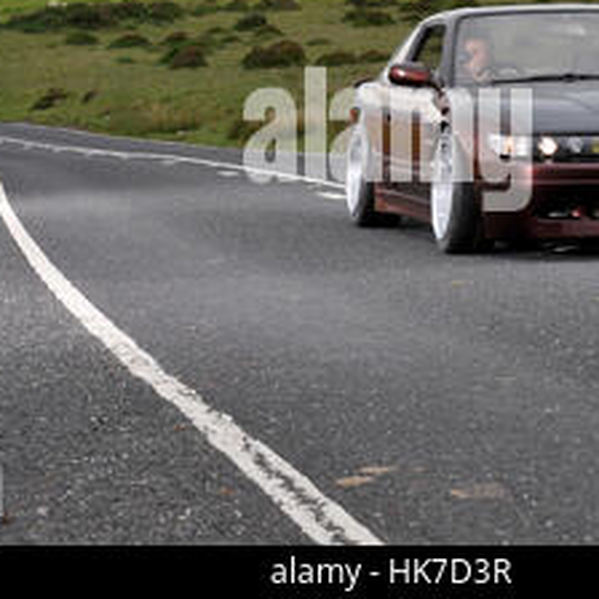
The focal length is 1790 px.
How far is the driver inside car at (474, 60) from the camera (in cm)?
1227.3
